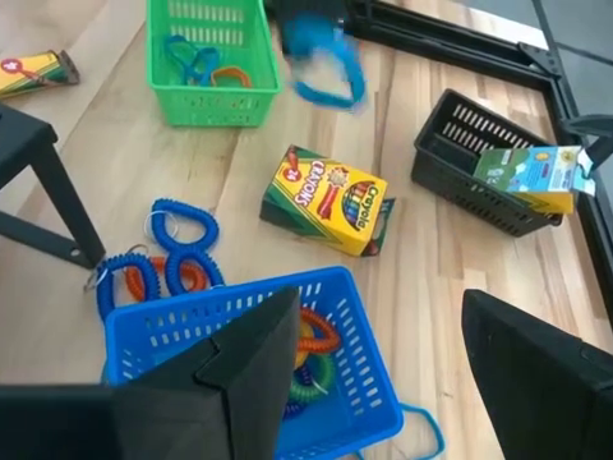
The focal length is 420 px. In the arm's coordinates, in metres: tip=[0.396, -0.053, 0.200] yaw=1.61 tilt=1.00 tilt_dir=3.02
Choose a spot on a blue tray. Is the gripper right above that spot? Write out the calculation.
Blue tray: pixel (309, 339)
Where the gripper would land: (286, 436)
Offset right in the image ≈ 0.006 m
Offset up in the image ≈ 0.056 m
Image right, in the arm's axes = (cos(yaw), sin(yaw)) = (cos(1.61), sin(1.61)) = (-0.039, 0.999)
Image up, in the arm's axes = (-sin(yaw), cos(yaw)) = (-0.999, -0.039)
Move = offset right * image right + offset up * image up = 0.006 * (-0.039, 0.999) + 0.056 * (-0.999, -0.039) = (-0.056, 0.004) m
Target = tip + move = (0.396, -0.053) + (-0.056, 0.004) = (0.340, -0.049) m
Distance to move = sqrt((-0.056)^2 + 0.004^2) = 0.056 m
Lined up (within 0.02 m)? 0.056 >= 0.02, so no
